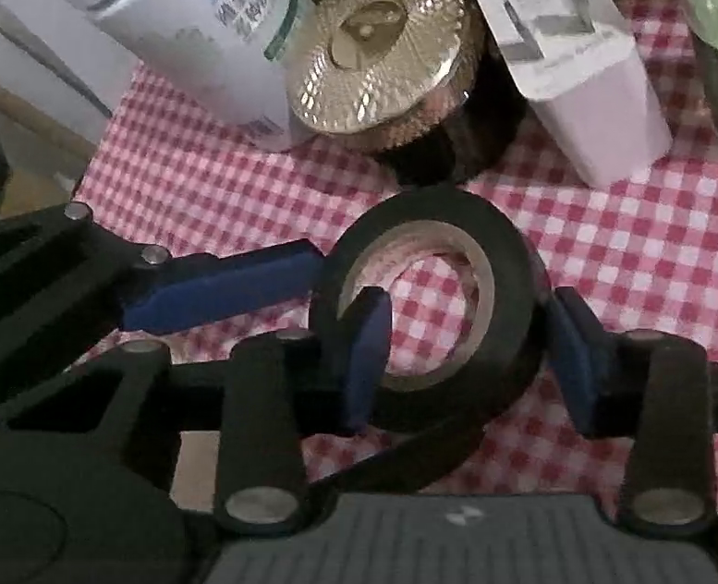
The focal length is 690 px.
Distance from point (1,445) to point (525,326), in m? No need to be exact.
The distance from point (525,326) to point (1,445) is 0.11 metres.
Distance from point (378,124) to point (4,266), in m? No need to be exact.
The distance from point (4,266) to point (378,124) is 0.10 metres.
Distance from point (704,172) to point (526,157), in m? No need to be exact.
The distance from point (526,157) to point (704,172) is 0.05 metres.
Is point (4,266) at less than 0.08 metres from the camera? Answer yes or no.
No.
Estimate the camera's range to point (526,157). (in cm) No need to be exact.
Measured from the camera, point (526,157) is 19 centimetres away.
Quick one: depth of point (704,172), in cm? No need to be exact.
Looking through the camera, point (704,172) is about 16 centimetres away.
